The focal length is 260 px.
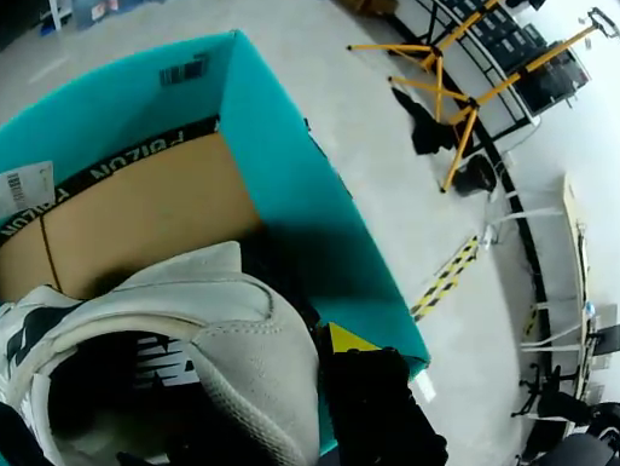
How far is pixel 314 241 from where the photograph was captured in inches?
7.71

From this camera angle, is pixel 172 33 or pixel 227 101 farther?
pixel 172 33

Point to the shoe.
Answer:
[224,335]

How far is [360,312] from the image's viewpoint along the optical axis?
183mm

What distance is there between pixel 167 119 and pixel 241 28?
1735mm

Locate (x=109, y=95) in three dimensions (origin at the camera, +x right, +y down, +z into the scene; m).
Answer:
(-0.152, -0.105, 0.128)

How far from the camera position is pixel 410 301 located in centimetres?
128.6

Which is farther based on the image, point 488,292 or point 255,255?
point 488,292

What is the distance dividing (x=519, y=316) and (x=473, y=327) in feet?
3.076

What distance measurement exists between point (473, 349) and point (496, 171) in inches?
67.88

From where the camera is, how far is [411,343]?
5.76 inches

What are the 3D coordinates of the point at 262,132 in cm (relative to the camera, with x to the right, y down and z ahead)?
(-3.6, -7.8, 18.5)

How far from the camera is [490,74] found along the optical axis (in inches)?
60.83

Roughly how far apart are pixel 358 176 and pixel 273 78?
4.058 feet

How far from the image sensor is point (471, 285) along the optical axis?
153.0 cm

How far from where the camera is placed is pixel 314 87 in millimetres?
1377

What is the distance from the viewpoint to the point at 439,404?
48.88 inches

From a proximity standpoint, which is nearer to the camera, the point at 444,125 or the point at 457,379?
the point at 457,379

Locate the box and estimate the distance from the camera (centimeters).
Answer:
[139,214], 22.6 centimeters
